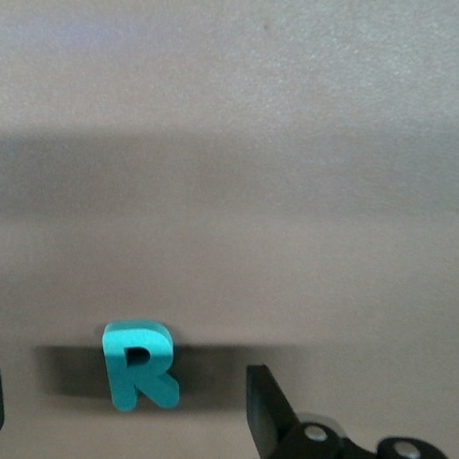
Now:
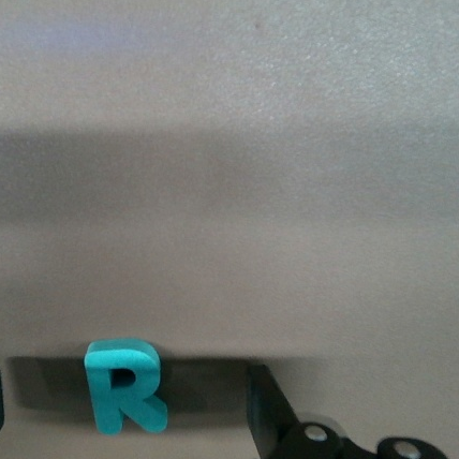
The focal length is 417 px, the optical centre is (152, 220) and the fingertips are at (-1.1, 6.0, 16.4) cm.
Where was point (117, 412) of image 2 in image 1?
[132, 388]
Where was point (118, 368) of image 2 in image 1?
[133, 347]
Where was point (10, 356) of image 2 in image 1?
[20, 344]
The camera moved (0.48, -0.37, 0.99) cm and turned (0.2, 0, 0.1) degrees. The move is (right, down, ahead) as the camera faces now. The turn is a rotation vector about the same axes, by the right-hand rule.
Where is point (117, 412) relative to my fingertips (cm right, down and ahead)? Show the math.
Same point in image 1: (132, 388)
Lens distortion: small
With the camera's turn undone = (132, 388) rotated by (-0.2, 0, -0.1) degrees = (132, 390)
Parallax in y = 390 - 412 = -22 px
Pixels from centre = 390 - 220 = 170 px
Depth = (focal length · move down - pixels from centre · move ahead) / parallax = (417 · (-0.37) - 170 · 0.99) / (-22) = (-154.29 - 168.3) / (-22) = -322.59 / (-22) = 14.7 cm
Right of the camera = (x - centre x) · depth / focal length = (117 - 152) · 14.7 / 417 = -1.2 cm
Down from the camera = (y - centre y) · depth / focal length = (412 - 220) · 14.7 / 417 = 6.8 cm
From the fingertips = (right, down, depth) - fingertips = (-1.2, 6.8, 14.7) - (-1.1, 6.0, 16.4) = (-0.1, 0.8, -1.7) cm
Between the fingers? yes
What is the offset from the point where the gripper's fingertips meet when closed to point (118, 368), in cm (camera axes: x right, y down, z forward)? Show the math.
Same point in image 1: (133, 347)
Lens distortion: small
With the camera's turn undone = (133, 347) rotated by (-0.2, 0, -0.1) degrees = (133, 349)
Parallax in y = 349 - 368 = -19 px
Pixels from centre = 349 - 220 = 129 px
Depth = (focal length · move down - pixels from centre · move ahead) / parallax = (417 · (-0.37) - 129 · 0.99) / (-19) = (-154.29 - 127.71) / (-19) = -282 / (-19) = 14.8 cm
Right of the camera = (x - centre x) · depth / focal length = (118 - 152) · 14.8 / 417 = -1.2 cm
Down from the camera = (y - centre y) · depth / focal length = (368 - 220) · 14.8 / 417 = 5.3 cm
From the fingertips = (right, down, depth) - fingertips = (-1.2, 5.3, 14.8) - (-1.1, 6.0, 16.4) = (-0.1, -0.7, -1.6) cm
Between the fingers? yes
